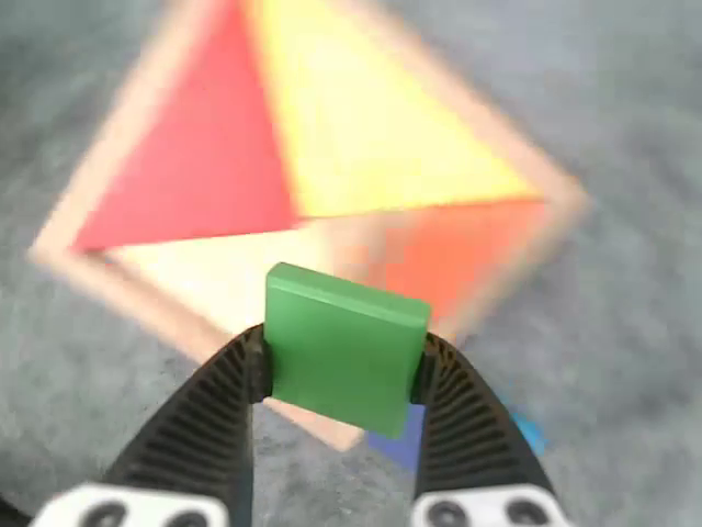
Query: If the green square were packed so it is in the same image column as the red triangle seen at (x=454, y=249), would that mean pushing it right?
Result: yes
Query: Ranking the objects by how close they appear to the image's bottom edge, closest first, does the green square rank above the yellow triangle seen at (x=371, y=143)?
Result: yes
Query: If the green square were moved slightly leftward in the frame, would it get farther from the red triangle seen at (x=454, y=249) in the image?
Result: yes
Query: If the arm drove the camera straight at either of the green square or the red triangle seen at (x=454, y=249) at the same speed, which would leave more time to stop before impact?
Result: the red triangle
Query: Were the two exactly the same model, which would appear tinier in this gripper's view, the red triangle seen at (x=454, y=249) or the green square?
Result: the red triangle
